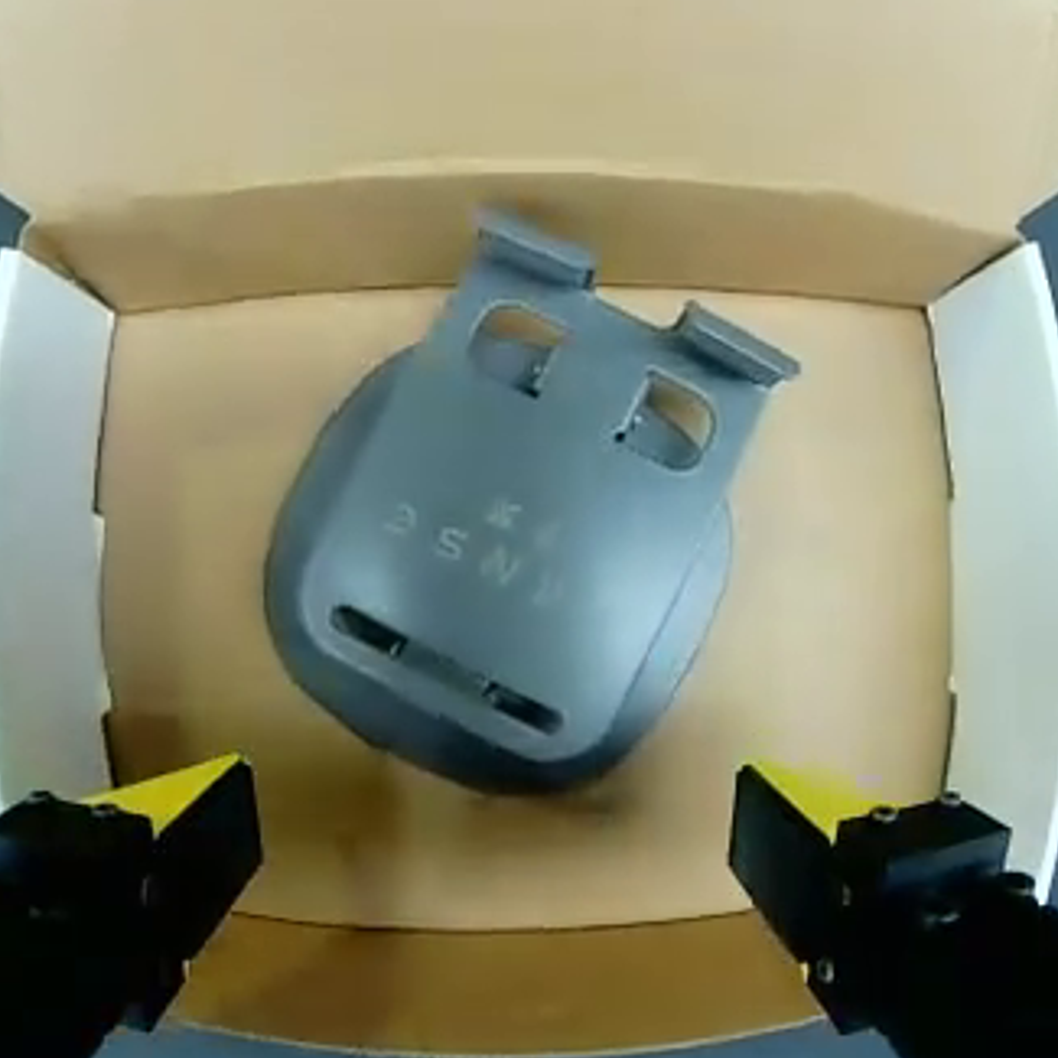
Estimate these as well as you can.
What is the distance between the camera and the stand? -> 0.107 m
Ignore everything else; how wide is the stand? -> 0.079 m
